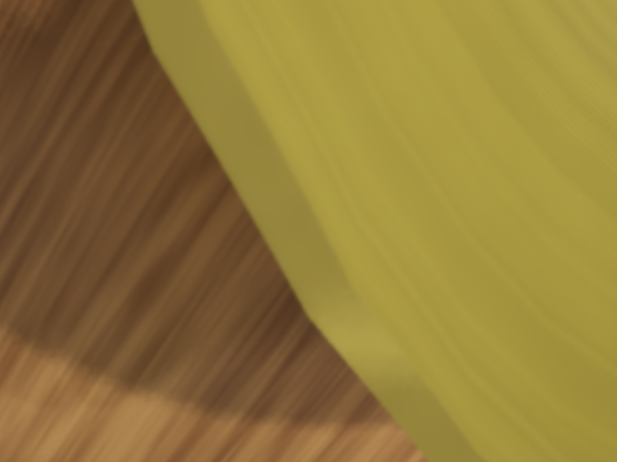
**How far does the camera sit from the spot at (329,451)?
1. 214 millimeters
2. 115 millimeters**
2.

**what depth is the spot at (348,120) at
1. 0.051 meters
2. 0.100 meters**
1.

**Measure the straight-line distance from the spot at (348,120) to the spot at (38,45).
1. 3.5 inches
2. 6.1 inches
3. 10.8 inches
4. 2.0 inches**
4.

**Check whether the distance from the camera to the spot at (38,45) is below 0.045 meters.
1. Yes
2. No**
2.

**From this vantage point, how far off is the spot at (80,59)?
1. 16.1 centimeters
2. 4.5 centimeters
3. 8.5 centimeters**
3.

